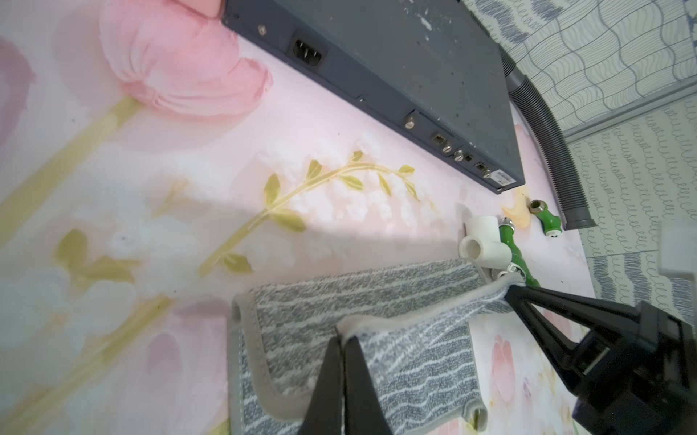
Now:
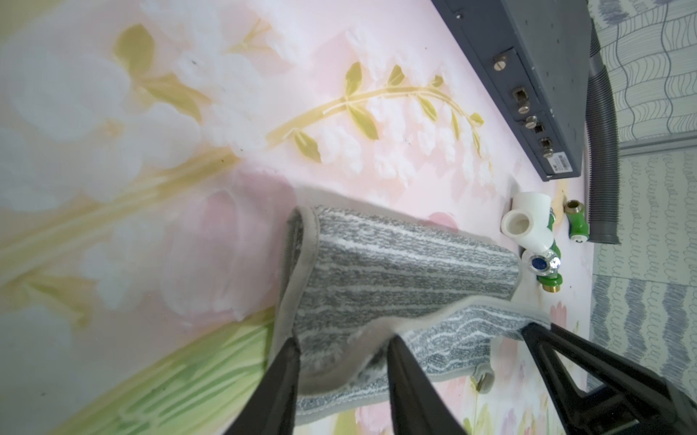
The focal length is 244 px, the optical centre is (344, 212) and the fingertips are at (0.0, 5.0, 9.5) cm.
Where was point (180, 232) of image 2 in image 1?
[127, 382]
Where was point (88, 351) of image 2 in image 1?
out of view
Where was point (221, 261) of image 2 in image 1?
[170, 395]
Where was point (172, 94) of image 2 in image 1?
[107, 271]
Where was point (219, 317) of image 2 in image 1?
out of view
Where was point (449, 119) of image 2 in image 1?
[377, 182]
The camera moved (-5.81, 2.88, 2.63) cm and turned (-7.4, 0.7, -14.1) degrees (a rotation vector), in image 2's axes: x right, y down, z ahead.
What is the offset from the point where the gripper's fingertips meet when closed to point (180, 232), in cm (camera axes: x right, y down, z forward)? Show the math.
In image 1: (127, 382)
Lens distortion: small
With the camera's turn undone = (127, 382) rotated by (7.4, -0.7, 14.1) degrees = (106, 287)
Shift in x = 106 - 180 = -74 px
Pixels from centre = 106 - 344 = -238 px
Depth = (focal length × move right - pixels from centre × move ahead) / shift = (244 × (-5.81) - (-238) × 2.63) / (-74) = (-1417.64 - (-625.94)) / (-74) = -791.7 / (-74) = 10.7 cm
Right of the camera = (x - centre x) × depth / focal length = (180 - 344) × 10.7 / 244 = -7.2 cm
Down from the camera = (y - centre y) × depth / focal length = (232 - 212) × 10.7 / 244 = 0.9 cm
Offset = (right, down, depth) - fingertips = (-7.2, 0.9, 10.7) - (0.0, 5.0, 9.5) = (-7.2, -4.1, 1.2) cm
If I closed now, would that point be between the fingertips? no
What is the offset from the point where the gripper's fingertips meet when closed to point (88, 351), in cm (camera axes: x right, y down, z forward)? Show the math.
In image 1: out of view, so can't triangulate
Depth ≈ 9.0 cm
Right of the camera ≈ -9.5 cm
Down from the camera ≈ 4.8 cm
Offset = (right, down, depth) - fingertips = (-9.5, 4.8, 9.0) - (0.0, 5.0, 9.5) = (-9.5, -0.2, -0.5) cm
If I closed now, would that point be between the fingertips? no
